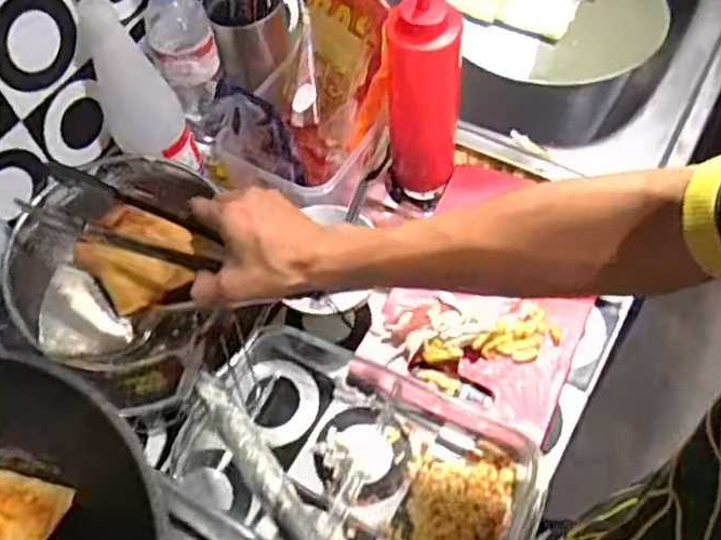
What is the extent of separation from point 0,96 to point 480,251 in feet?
1.364

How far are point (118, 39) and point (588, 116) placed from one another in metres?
0.605

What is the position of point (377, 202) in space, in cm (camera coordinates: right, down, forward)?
(1.9, -7.5, 77.1)

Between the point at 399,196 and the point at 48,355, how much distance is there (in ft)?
1.258

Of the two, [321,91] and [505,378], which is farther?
[321,91]

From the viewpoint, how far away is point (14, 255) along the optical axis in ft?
2.102

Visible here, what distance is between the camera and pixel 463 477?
23.45 inches

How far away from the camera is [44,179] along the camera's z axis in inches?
25.55

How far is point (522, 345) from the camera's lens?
660 millimetres

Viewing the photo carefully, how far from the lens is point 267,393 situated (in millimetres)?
660

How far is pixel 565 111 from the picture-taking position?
913 millimetres

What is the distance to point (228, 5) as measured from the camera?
765mm

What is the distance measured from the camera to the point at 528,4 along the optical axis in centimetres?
84.6

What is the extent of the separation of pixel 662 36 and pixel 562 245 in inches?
21.89

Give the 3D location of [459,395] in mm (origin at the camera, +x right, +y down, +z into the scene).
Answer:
(90, 115, 647)

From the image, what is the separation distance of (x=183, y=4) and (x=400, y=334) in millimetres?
374

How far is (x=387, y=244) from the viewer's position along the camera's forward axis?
1.574 ft

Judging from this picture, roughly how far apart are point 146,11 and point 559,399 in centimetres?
52.6

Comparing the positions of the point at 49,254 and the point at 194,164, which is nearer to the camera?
the point at 49,254

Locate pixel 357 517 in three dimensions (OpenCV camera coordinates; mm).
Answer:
(-3, 208, 596)
